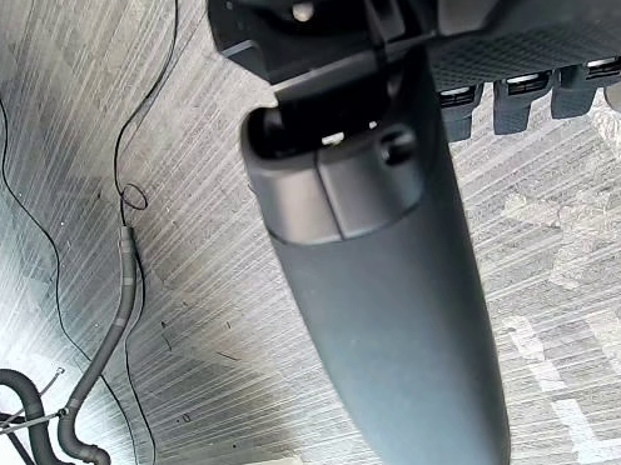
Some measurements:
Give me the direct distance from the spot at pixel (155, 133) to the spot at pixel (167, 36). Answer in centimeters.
Close to 19.3 cm.
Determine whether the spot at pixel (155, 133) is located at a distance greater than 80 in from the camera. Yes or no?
No
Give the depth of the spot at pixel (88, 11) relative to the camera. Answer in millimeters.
Close to 803 mm.
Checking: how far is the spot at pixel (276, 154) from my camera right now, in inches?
That's 2.1 in.
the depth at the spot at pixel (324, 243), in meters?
About 0.049 m.
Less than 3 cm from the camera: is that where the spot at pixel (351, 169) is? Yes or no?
No
